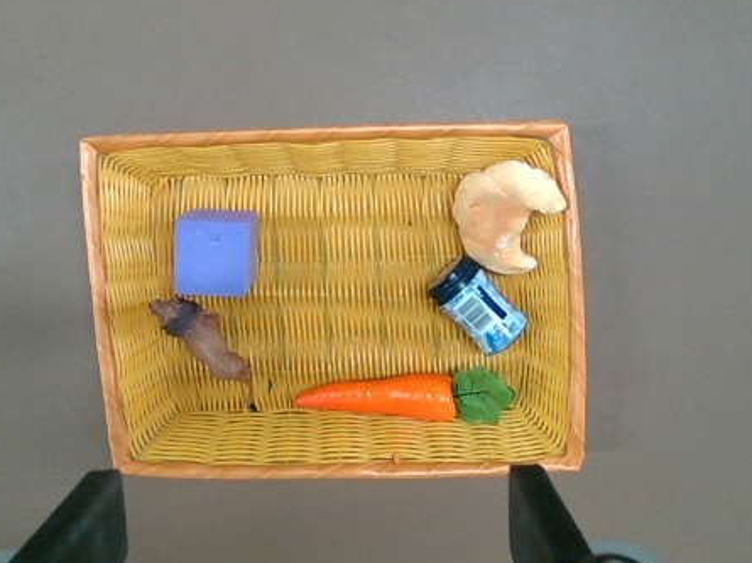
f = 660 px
**Question:** how far the yellow basket at (326, 469) from gripper fingers
1: 1214 millimetres 2: 398 millimetres 3: 695 millimetres 4: 228 millimetres
**Answer:** 2

